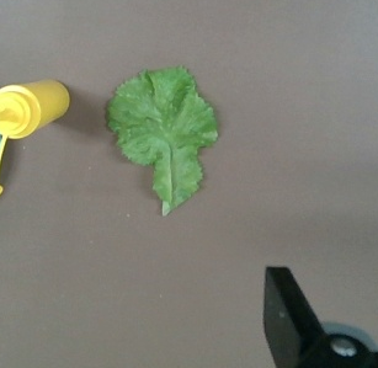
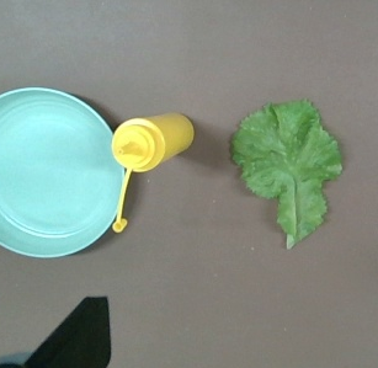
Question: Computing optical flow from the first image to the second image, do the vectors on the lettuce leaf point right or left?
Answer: Right

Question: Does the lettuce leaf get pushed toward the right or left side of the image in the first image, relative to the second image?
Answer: Left

